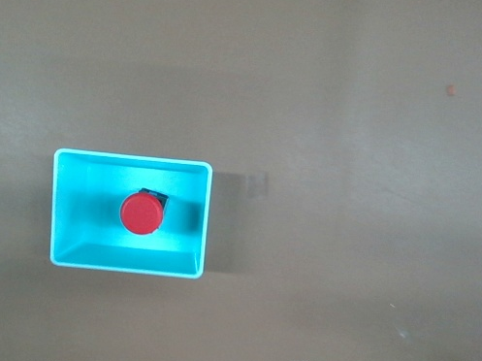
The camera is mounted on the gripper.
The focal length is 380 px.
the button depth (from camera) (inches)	13.2
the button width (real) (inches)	1.5
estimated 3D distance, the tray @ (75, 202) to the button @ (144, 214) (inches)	3.6
